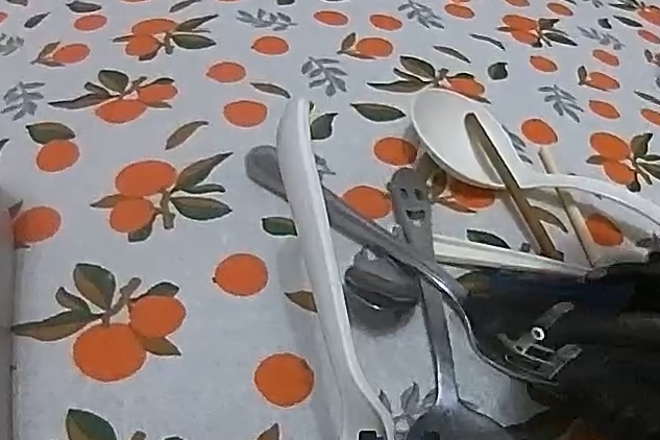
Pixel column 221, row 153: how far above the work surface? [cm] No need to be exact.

0 centimeters

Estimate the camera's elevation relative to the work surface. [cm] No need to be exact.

20 centimeters

